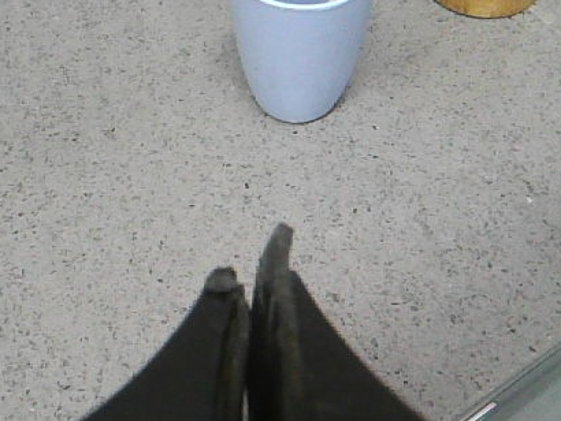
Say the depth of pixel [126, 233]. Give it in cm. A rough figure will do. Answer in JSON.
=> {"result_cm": 36}
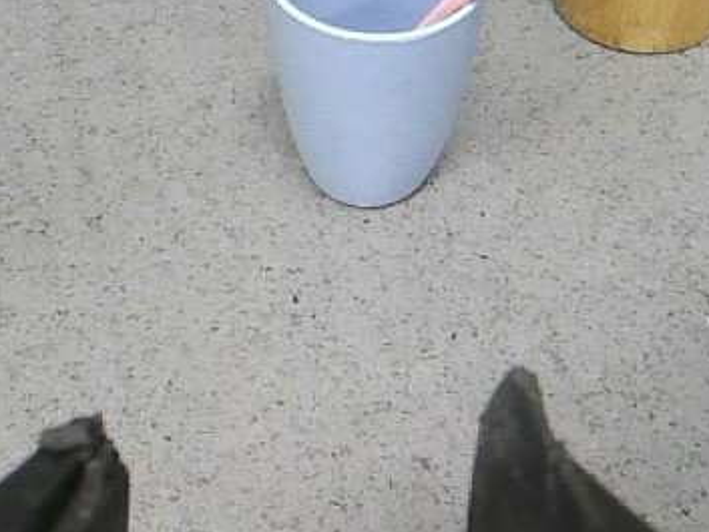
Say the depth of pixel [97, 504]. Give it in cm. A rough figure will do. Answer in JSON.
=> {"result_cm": 10}
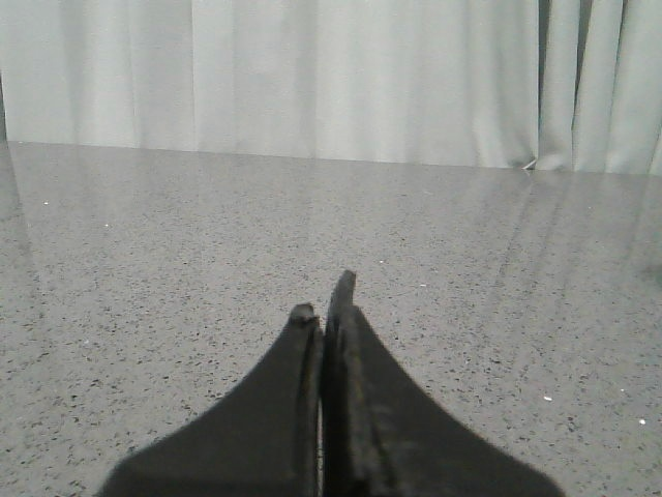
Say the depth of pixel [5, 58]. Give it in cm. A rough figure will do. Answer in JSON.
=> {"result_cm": 74}
